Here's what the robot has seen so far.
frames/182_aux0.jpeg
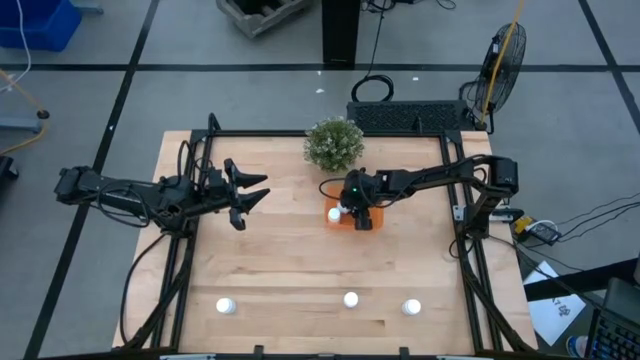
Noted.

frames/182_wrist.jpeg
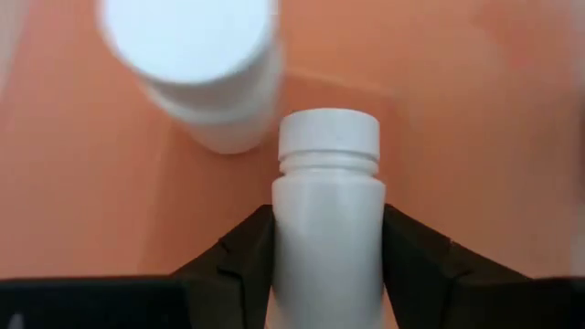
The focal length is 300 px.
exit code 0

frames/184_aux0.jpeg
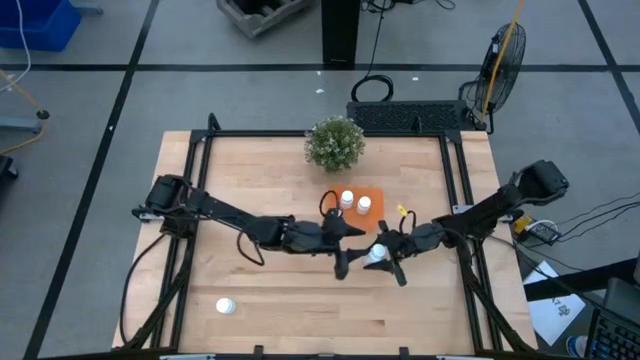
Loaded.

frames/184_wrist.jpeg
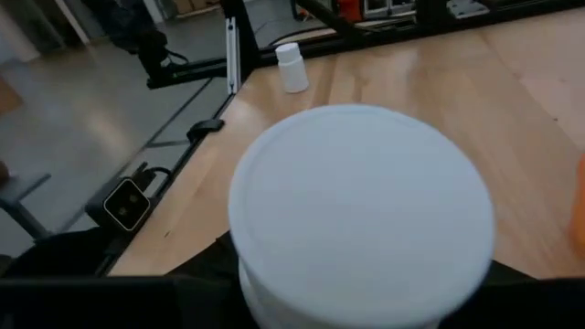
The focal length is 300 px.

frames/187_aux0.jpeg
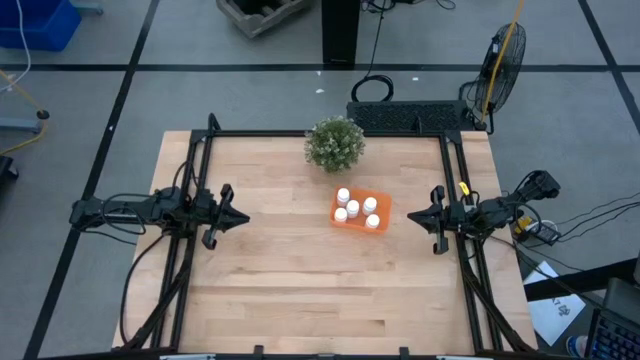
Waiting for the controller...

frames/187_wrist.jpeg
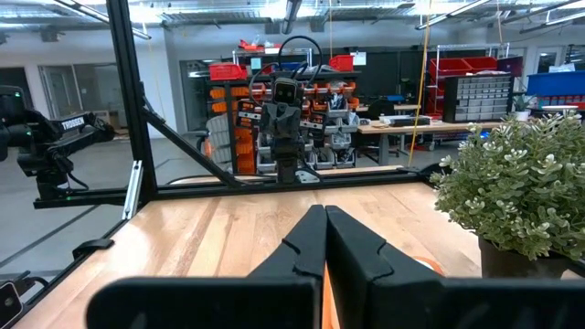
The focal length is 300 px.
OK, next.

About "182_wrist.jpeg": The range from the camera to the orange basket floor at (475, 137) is 14.4 centimetres.
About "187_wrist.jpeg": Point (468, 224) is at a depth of 31.1 centimetres.
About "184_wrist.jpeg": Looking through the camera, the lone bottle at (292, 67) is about 45.7 centimetres away.
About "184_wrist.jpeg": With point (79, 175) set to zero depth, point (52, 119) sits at 122.8 centimetres.
